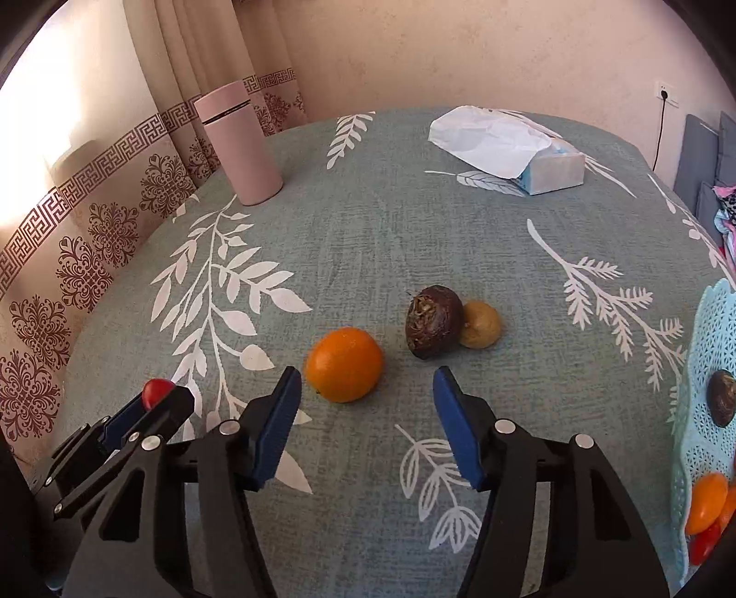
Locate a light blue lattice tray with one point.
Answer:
(704,359)

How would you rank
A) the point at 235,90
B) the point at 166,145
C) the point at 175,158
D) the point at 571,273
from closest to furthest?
the point at 571,273, the point at 235,90, the point at 166,145, the point at 175,158

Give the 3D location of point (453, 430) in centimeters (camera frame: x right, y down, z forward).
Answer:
(3.1, 4.5, 8.8)

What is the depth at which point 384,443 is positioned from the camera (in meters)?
0.133

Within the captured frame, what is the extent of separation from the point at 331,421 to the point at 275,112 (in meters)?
1.054

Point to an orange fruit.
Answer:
(706,502)

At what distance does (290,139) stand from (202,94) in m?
0.270

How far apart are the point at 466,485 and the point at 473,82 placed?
1.068 m

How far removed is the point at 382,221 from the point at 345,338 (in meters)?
0.136

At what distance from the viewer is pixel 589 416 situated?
0.110m

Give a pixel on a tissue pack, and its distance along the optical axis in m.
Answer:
[511,147], 0.211 m

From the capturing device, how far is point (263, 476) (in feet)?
0.222

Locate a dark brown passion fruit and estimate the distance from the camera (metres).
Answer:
(434,327), 0.139 metres

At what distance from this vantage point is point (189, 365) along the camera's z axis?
0.186 m

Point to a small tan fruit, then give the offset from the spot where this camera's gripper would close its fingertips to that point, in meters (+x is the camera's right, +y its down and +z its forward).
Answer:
(481, 324), offset (0.061, -0.024, 0.012)

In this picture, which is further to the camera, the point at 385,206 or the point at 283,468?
the point at 385,206

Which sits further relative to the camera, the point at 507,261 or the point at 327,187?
the point at 327,187

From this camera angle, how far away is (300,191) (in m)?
0.315

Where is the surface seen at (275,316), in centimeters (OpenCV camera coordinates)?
(-6.5, 1.1, 20.0)

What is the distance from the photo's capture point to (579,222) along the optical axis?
0.644ft

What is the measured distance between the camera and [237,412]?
156 millimetres

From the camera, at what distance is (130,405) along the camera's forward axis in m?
0.118
